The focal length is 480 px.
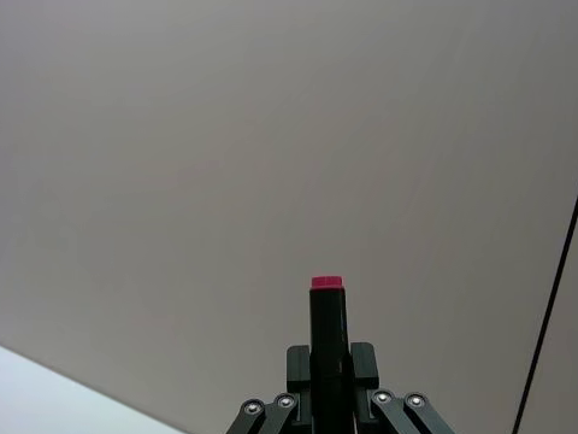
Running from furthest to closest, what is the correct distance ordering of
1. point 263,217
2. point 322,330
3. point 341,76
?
point 263,217
point 341,76
point 322,330

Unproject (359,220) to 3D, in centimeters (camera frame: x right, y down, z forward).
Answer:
(6.2, 0.3, 41.1)

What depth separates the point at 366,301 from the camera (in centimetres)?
41.5

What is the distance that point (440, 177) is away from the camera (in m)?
0.378

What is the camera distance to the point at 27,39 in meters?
0.551

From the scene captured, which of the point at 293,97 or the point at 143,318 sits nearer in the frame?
the point at 293,97

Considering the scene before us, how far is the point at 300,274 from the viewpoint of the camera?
44.0cm

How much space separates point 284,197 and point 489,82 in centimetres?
19.8

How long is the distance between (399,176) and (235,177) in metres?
0.158

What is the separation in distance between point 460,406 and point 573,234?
16.9 cm

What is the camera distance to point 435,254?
0.386m

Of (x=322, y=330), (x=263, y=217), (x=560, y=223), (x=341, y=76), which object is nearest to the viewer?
(x=322, y=330)

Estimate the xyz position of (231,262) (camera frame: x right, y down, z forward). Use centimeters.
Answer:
(-5.5, 4.4, 47.0)

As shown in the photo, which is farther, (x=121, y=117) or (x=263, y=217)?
(x=121, y=117)

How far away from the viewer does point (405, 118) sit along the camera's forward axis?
0.386 m

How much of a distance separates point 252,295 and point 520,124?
0.282 meters

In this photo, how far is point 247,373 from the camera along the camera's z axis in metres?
0.475

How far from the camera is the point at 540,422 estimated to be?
0.362 metres

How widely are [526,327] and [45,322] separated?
53.2cm

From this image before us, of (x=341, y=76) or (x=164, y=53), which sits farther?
(x=164, y=53)

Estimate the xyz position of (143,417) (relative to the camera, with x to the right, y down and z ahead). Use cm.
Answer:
(-15.3, 21.3, 51.0)

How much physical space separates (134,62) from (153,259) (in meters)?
0.205

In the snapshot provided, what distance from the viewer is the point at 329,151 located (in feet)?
1.367
